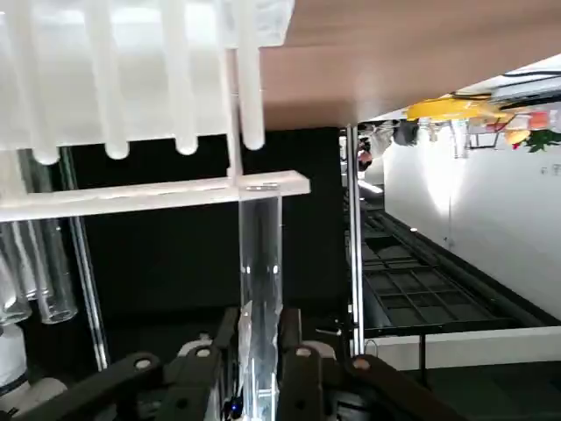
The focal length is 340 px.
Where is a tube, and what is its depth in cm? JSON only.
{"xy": [259, 214], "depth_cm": 13.7}
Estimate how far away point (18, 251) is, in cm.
20.3
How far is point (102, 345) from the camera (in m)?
1.465
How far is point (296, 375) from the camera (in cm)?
9.6
